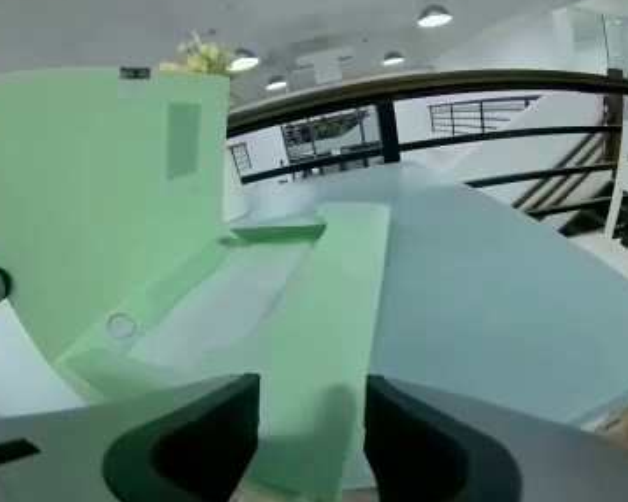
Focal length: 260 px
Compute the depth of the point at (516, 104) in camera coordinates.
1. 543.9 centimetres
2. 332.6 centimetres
2.
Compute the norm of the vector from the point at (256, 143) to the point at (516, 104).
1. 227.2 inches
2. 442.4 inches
1.
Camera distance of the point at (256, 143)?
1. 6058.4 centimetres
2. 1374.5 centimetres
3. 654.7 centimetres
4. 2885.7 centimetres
3.
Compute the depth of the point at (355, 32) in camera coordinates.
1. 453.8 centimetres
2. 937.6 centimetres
1.
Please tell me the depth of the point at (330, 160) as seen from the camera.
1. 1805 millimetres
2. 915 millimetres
2.
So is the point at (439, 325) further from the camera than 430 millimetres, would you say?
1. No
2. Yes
1.
